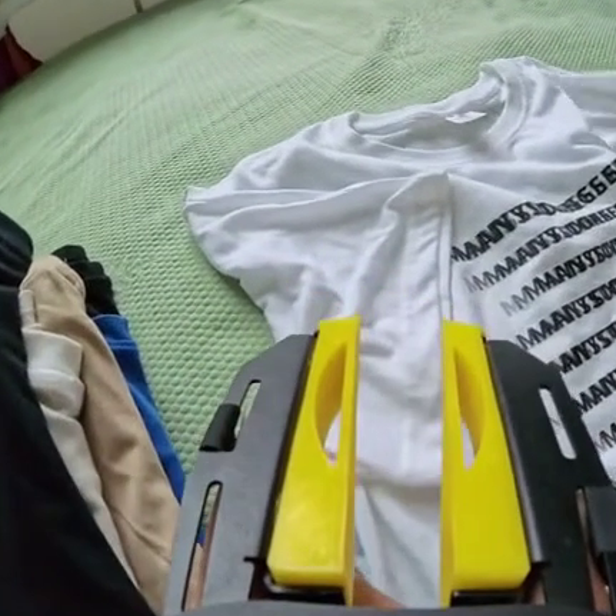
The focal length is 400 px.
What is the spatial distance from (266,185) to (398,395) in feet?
0.79

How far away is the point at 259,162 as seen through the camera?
40.4 centimetres

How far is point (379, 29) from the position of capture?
571 millimetres

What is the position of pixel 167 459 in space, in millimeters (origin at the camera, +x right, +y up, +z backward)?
(-87, -86, -224)

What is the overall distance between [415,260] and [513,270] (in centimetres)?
7.7

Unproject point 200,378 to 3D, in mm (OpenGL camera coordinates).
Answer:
(-79, -49, -288)

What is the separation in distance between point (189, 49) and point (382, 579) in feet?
2.94

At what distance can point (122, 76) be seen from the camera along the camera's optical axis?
72.9cm

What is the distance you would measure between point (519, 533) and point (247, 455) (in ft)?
0.19

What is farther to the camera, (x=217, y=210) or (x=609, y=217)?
(x=217, y=210)

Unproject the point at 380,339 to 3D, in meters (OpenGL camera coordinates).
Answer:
(0.050, -0.021, -0.273)

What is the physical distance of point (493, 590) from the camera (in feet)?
0.17

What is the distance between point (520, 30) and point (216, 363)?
0.64 metres

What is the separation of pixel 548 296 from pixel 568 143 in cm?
19.2

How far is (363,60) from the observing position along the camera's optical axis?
499 millimetres

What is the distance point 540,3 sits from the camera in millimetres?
569

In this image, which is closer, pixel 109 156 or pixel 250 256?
pixel 250 256

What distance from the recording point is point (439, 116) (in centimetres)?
38.5

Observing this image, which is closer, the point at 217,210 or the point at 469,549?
the point at 469,549

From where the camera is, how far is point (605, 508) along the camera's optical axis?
5.7 cm

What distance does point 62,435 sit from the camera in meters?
0.19

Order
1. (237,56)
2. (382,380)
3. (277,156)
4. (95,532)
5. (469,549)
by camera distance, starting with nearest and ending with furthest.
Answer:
1. (469,549)
2. (95,532)
3. (382,380)
4. (277,156)
5. (237,56)

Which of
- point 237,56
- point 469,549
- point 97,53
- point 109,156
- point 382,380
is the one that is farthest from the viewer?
point 97,53
